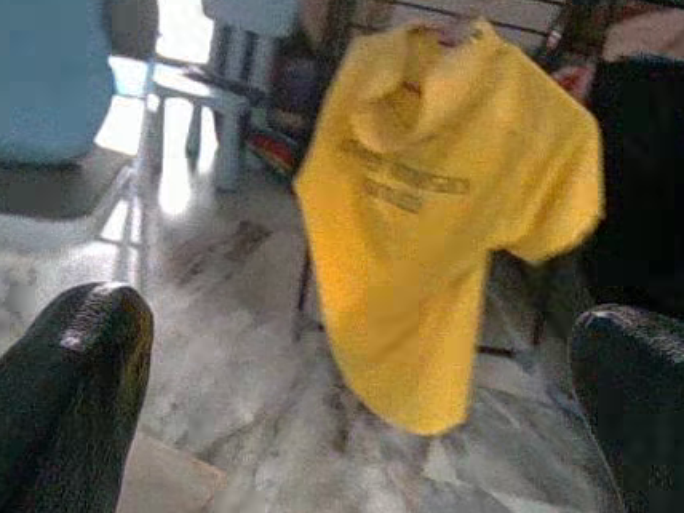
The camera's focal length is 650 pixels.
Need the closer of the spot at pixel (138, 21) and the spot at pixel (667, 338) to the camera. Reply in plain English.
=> The nearer one is the spot at pixel (667, 338).
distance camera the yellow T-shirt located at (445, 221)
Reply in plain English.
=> 87.3 cm, roughly.
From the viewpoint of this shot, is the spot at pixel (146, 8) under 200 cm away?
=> yes
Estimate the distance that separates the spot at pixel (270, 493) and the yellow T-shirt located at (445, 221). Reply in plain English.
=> Roughly 50.7 cm.
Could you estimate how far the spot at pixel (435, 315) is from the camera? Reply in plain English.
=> 92.3 cm or so.
